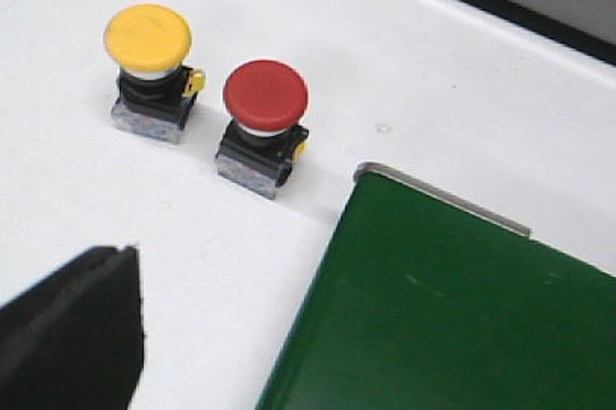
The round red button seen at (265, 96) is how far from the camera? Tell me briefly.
0.330 m.

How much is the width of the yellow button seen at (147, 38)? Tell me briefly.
It's about 0.037 m across.

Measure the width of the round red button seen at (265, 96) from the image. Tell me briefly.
Close to 0.037 m.

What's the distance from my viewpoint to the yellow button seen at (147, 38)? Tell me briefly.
0.334 m from the camera.

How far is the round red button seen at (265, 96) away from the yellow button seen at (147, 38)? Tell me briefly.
Roughly 0.060 m.

